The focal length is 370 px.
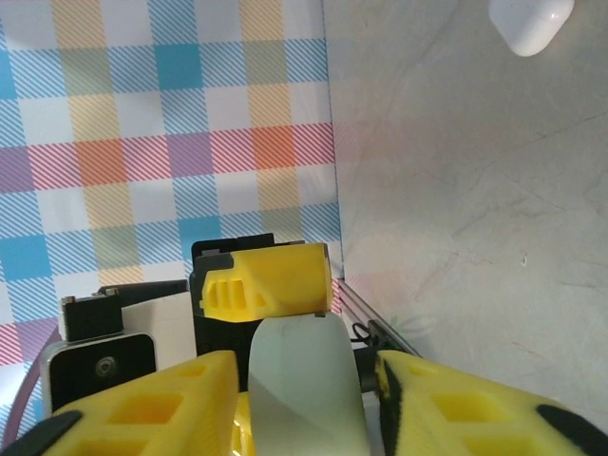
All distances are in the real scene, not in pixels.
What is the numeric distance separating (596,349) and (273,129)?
2.219 feet

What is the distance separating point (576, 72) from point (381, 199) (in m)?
0.334

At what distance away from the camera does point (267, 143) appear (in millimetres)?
795

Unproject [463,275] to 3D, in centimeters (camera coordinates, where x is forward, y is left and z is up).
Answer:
(36.3, -16.0, -4.6)

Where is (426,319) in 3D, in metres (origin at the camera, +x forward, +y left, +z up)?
(0.450, -0.153, -0.109)

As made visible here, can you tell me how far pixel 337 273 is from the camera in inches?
33.71

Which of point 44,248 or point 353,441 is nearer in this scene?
point 353,441

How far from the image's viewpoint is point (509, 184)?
28.6 cm

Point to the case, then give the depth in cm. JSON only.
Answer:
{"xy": [304, 380], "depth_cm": 8.9}

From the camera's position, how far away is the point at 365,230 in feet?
2.071

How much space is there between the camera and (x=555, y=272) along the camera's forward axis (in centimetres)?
25.2

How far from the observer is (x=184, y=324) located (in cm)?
18.6

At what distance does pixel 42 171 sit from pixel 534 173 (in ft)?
2.708

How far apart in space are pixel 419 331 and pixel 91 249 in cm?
65.6

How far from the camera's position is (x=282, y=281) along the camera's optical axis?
0.390ft

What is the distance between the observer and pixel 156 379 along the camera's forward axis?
0.075 meters

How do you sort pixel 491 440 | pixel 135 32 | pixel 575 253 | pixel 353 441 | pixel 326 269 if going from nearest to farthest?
pixel 491 440, pixel 353 441, pixel 326 269, pixel 575 253, pixel 135 32

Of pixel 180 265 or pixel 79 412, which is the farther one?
pixel 180 265
